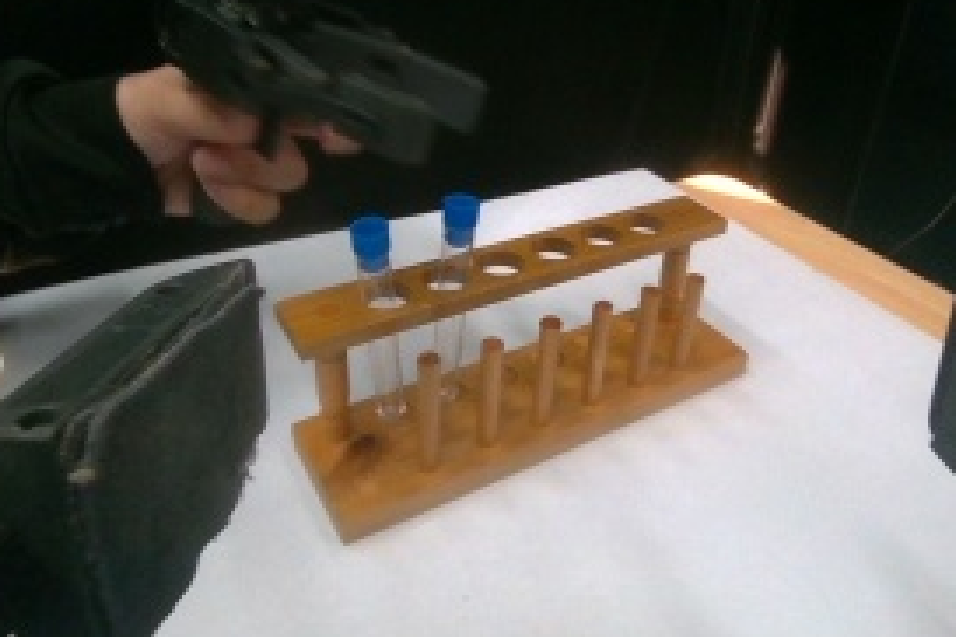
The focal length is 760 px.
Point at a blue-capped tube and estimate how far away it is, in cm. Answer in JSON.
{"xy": [369, 229], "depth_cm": 31.2}
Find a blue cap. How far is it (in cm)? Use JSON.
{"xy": [463, 208], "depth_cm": 32.8}
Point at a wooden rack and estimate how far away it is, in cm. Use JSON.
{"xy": [551, 393], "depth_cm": 35.9}
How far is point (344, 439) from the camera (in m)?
0.353
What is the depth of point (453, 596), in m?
0.301
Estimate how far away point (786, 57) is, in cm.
155.4
